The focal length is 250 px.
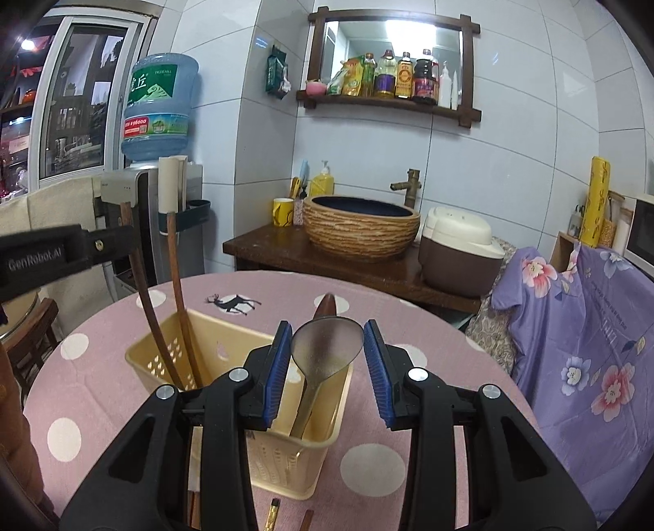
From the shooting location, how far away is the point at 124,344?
11.59 inches

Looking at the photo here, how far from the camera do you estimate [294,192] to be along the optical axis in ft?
3.446

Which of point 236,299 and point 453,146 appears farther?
point 453,146

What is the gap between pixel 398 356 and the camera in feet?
0.297

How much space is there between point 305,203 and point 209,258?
45.5 cm

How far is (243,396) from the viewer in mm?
70

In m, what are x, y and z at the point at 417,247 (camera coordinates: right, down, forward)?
(0.341, -0.061, 0.913)

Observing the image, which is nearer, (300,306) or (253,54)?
(300,306)

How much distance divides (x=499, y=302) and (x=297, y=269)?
551 mm

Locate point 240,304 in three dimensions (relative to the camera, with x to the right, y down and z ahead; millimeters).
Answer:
(-168, 79, 465)

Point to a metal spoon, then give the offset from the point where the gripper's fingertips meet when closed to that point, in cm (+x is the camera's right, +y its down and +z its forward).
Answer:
[327, 345], offset (-0.1, 0.4, -1.1)

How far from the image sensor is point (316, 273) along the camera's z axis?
0.682 metres

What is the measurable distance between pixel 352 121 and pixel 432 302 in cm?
79.9

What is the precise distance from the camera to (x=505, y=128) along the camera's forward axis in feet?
2.378

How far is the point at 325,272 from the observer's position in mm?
672

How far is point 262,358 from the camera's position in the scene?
91mm

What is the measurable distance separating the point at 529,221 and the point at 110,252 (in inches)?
48.29

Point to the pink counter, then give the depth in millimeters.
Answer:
(409, 319), 472 millimeters

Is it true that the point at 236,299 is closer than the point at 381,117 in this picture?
Yes
